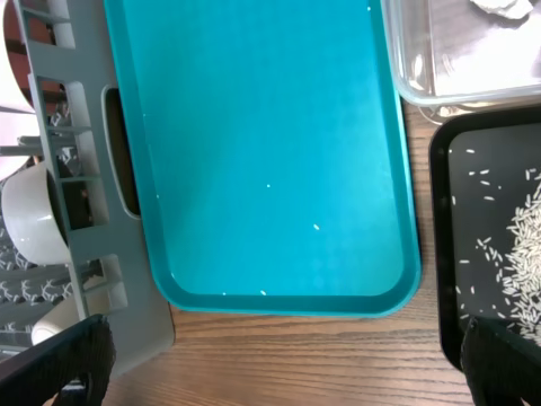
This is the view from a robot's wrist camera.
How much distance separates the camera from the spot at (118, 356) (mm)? 395 millimeters
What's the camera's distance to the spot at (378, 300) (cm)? 31.7 centimeters
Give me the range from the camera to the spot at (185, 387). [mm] 459 millimeters
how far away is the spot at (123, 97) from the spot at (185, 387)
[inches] 14.0 inches
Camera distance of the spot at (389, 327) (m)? 0.319 meters
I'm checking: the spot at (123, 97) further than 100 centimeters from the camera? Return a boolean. False
